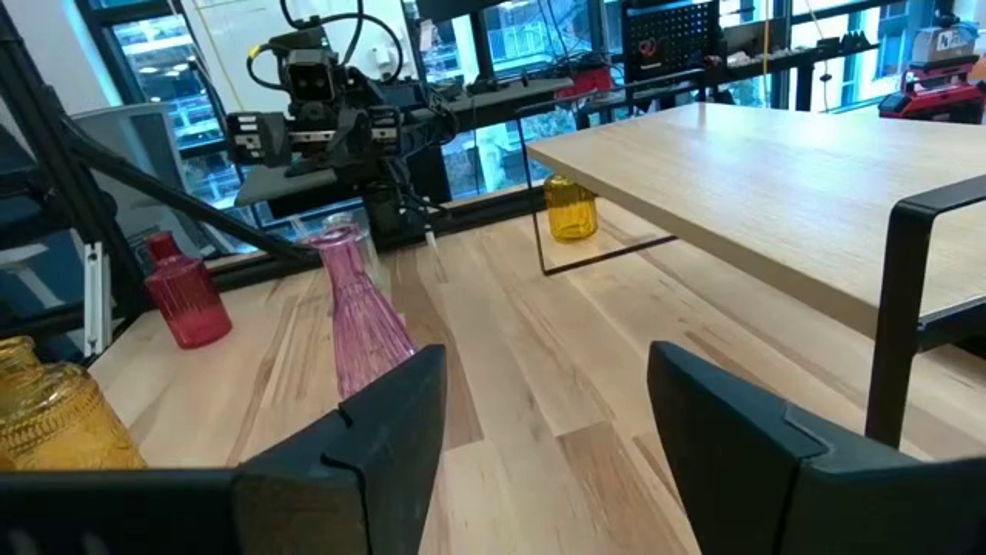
- If I flick the red vase @ (179, 282) sideways toward whichever left-or-right border of the image is closest, does it go left or right?
A. left
B. right
- A
- Going straight to the yellow vase @ (570, 201) from the red vase @ (179, 282), does the wrist move toward the image's right or left side?
A. right
B. left
- A
